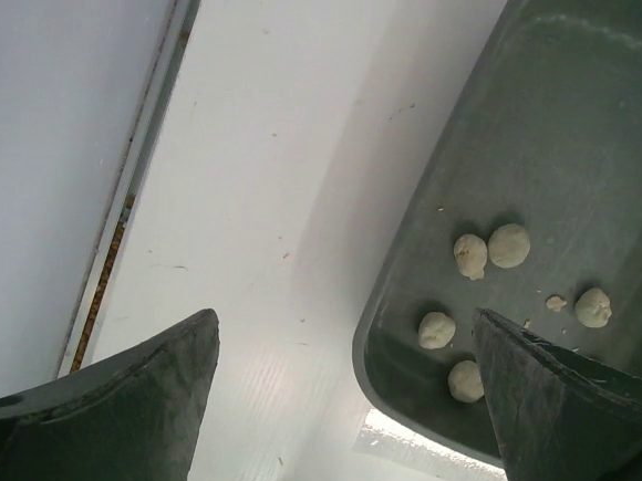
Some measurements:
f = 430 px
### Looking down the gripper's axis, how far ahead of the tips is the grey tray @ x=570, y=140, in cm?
The grey tray @ x=570, y=140: 21.5 cm.

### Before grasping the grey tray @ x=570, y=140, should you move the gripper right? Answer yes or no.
Yes.

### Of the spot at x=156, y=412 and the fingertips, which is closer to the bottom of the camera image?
The spot at x=156, y=412 is closer to the bottom edge than the fingertips.

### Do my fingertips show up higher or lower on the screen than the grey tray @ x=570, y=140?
In the image, the fingertips appear lower than the grey tray @ x=570, y=140.

